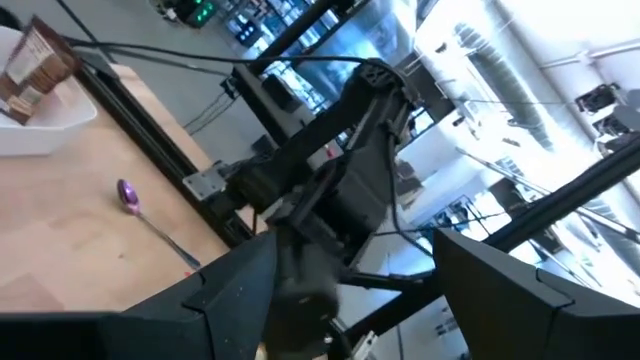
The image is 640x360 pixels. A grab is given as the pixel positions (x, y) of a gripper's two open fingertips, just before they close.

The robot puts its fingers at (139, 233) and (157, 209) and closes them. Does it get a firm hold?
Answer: No

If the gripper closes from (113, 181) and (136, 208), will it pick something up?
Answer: No

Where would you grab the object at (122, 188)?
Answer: [[99, 195], [147, 200]]

